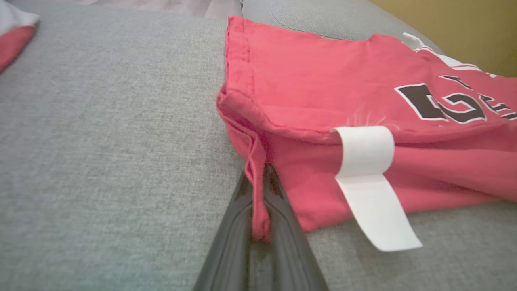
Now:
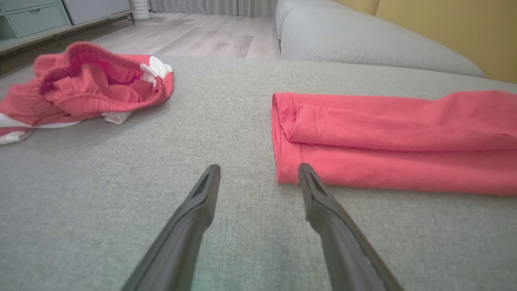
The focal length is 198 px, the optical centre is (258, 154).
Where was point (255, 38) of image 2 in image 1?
[214, 0]
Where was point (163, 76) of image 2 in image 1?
[2, 32]
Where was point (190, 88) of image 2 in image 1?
[49, 57]
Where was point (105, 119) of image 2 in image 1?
out of view
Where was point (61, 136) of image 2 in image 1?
out of view
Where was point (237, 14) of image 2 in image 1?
out of view
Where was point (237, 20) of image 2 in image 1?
out of view
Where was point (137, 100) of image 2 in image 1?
out of view
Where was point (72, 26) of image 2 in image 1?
out of view
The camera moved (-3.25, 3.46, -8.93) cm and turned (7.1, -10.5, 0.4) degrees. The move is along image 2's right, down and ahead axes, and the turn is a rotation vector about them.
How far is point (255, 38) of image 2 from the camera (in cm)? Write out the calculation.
Match in image 1: (214, 0)
Lens distortion: small
With the camera's turn undone = (214, 0) rotated by (-7.1, 10.5, -0.4) degrees = (252, 39)
Shift in x = 252 - 255 = -3 px, too small to triangulate
Estimated depth ≈ 201.6 cm
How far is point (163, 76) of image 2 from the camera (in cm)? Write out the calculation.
Match in image 1: (2, 32)
Lens distortion: too large to triangulate
Estimated depth ≈ 25.5 cm
